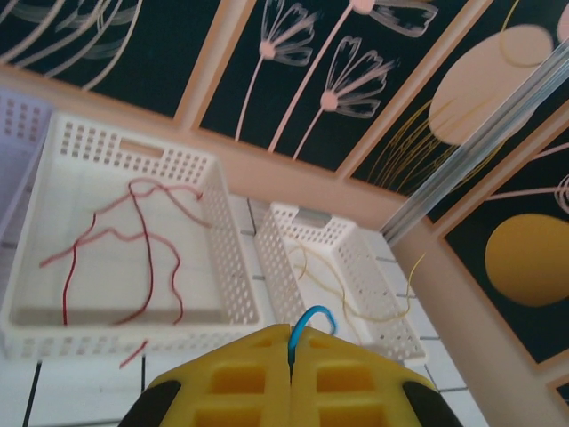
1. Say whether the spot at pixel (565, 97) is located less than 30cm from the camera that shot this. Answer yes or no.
No.
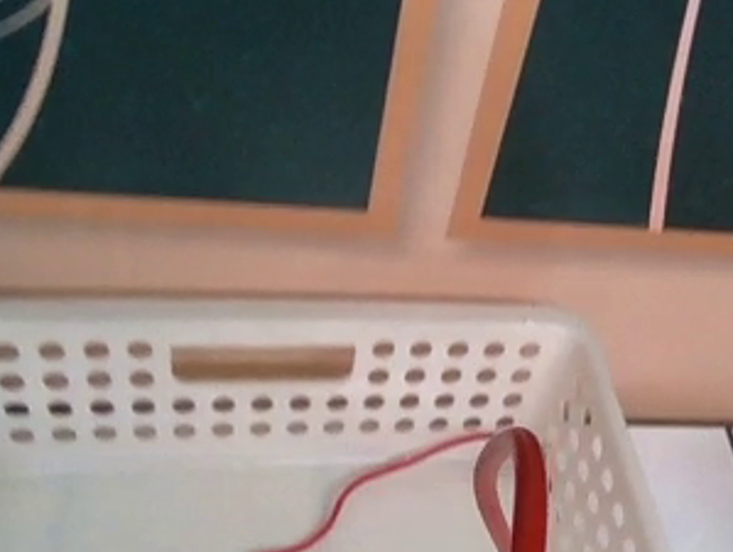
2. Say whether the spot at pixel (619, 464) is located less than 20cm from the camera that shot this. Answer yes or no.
No.
